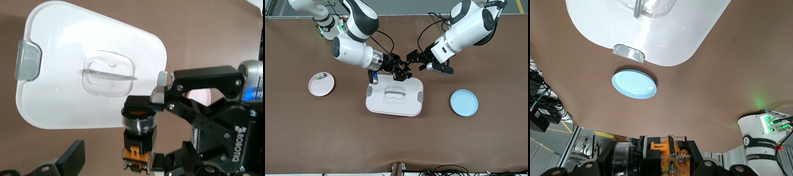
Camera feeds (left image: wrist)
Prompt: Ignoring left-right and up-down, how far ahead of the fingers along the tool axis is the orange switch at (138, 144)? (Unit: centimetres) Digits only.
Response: 1.8

